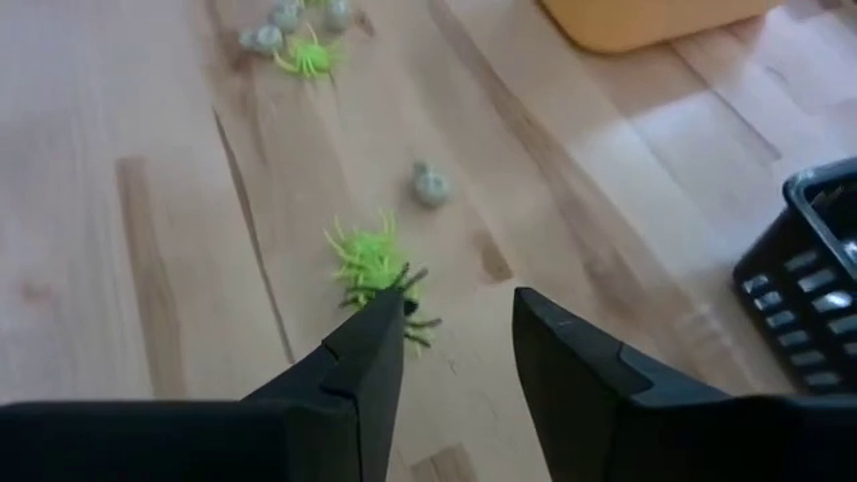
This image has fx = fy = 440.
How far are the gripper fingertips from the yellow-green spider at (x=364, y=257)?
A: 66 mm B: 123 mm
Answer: A: 66 mm
